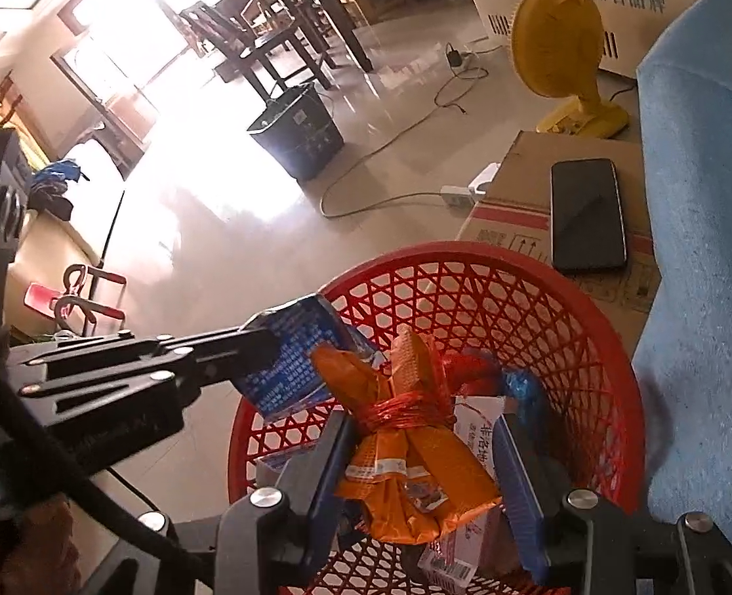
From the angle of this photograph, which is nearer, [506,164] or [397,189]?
[506,164]

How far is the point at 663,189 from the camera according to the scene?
140 mm

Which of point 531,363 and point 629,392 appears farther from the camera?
point 531,363

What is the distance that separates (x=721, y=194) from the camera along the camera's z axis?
0.108 m

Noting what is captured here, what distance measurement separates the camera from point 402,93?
1.563 metres

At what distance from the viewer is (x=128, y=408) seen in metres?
0.089

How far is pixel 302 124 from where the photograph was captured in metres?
1.342

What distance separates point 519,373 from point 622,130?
0.982 metres

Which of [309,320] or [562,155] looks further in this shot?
[562,155]

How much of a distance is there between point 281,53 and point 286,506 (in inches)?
127.41

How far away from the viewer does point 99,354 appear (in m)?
0.142

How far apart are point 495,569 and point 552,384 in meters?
0.126

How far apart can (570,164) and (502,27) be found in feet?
4.197

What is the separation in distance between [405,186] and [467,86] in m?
0.568

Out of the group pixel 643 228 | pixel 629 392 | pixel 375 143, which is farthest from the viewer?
pixel 375 143

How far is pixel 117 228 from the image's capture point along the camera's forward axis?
2.980m

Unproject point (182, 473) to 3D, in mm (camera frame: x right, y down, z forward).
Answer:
(-605, 550, 1106)

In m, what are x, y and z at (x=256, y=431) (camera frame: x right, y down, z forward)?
(-0.073, 0.086, 0.245)

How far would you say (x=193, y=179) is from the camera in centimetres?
237.2

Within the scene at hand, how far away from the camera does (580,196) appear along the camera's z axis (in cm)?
33.7

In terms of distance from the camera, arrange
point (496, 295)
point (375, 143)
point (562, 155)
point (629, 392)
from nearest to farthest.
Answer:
point (629, 392)
point (496, 295)
point (562, 155)
point (375, 143)

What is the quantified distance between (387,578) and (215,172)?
2351 millimetres

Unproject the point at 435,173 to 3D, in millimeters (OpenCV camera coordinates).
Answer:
(199, -371, 1146)
